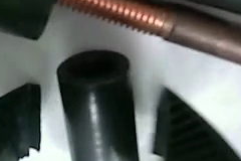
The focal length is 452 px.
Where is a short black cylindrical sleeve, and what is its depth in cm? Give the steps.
Position in the image: (98, 142)
Endpoints: (66, 129), (134, 120)
Span in pixels = sqrt((134 - 66)**2 + (129 - 120)**2) = 69 px
Physical span ~ 1.7 cm
Distance = focal length * physical span / span in pixels = 452 * 1.7 / 69 = 11.1 cm
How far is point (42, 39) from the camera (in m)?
0.114
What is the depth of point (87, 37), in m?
0.115
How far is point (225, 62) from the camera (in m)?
0.120
